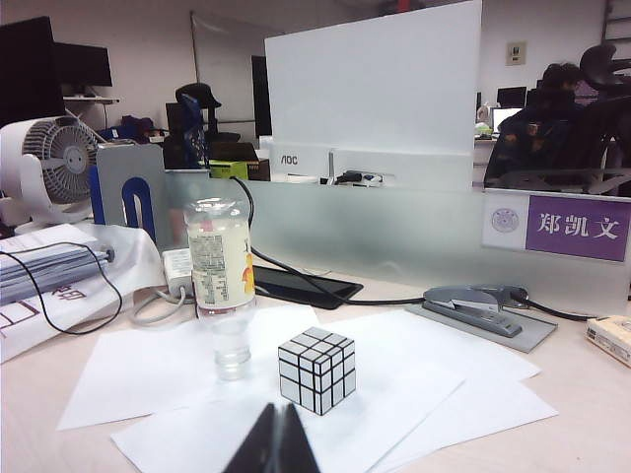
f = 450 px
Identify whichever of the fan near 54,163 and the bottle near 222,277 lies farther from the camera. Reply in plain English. That's the fan.
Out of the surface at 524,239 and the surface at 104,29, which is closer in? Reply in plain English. Going with the surface at 524,239.
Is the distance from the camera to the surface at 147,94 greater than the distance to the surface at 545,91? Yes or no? yes
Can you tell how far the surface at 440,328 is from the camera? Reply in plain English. 60.5 cm, roughly.
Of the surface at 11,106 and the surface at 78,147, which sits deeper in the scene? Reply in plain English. The farther one is the surface at 11,106.
